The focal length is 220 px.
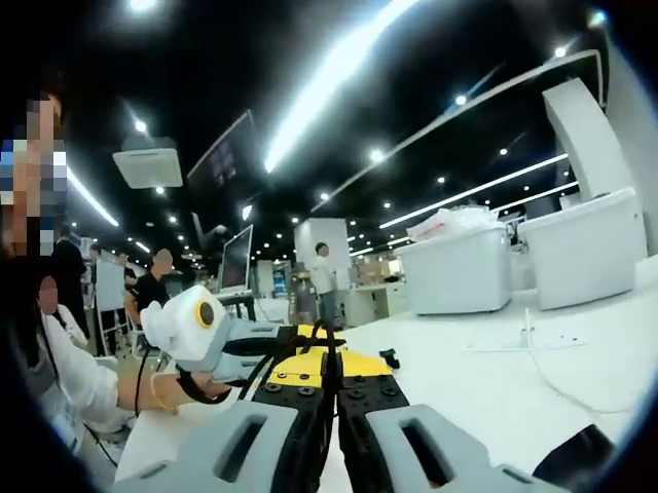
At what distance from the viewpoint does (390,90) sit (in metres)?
2.080

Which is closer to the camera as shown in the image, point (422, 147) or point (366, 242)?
point (422, 147)

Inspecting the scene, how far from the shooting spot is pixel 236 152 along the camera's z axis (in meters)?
0.752

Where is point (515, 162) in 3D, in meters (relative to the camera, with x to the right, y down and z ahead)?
(3.843, -1.837, 3.289)

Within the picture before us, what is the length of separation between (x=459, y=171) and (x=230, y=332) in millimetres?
4842

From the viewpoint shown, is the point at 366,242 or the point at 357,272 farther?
the point at 366,242

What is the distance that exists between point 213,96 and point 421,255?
247.2cm

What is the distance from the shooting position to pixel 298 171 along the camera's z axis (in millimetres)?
3660

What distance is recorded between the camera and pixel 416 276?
2.538 ft

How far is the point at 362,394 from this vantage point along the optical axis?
63mm

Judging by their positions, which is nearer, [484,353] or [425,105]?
[484,353]

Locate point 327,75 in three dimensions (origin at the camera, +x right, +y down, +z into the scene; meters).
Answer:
(-0.106, -1.620, 1.578)

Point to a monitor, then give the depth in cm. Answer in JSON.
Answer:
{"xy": [234, 261], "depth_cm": 84.6}

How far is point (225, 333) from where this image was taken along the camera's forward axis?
0.197m

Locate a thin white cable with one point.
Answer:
[558, 390]

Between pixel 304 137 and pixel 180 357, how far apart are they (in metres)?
3.225

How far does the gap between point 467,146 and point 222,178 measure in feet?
12.814

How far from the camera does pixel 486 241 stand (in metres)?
0.538

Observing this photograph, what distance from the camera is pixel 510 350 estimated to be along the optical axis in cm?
26.6
